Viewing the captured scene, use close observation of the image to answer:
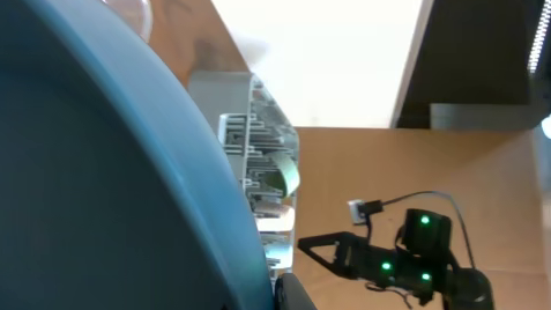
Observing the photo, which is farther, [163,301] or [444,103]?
[444,103]

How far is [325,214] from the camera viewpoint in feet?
3.824

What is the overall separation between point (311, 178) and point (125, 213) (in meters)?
1.101

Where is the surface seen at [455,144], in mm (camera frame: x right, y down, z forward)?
(543, -33, 1137)

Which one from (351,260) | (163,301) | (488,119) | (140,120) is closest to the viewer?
(140,120)

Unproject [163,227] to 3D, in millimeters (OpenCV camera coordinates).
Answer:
(-32, 21, 106)

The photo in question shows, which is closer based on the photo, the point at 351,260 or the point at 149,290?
the point at 149,290

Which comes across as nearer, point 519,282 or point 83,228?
point 83,228

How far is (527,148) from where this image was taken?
109.5cm

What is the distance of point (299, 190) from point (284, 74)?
41.1 cm

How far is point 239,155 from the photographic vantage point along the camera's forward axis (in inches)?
21.35

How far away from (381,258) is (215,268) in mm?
550

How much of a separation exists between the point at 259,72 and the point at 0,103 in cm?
83.9

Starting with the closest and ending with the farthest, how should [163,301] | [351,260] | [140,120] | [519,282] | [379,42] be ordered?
[140,120] < [163,301] < [351,260] < [379,42] < [519,282]

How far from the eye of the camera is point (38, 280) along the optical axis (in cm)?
13.0

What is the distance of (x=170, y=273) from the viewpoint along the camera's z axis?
0.110 m

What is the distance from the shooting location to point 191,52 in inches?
23.68

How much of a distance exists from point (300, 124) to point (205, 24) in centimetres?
63.9

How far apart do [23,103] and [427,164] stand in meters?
1.160

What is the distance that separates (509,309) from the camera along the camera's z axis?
3.321 ft

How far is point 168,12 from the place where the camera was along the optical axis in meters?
0.525

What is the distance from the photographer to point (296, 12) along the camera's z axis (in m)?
0.699

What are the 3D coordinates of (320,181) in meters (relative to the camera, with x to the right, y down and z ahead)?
(0.141, 0.082, 1.191)
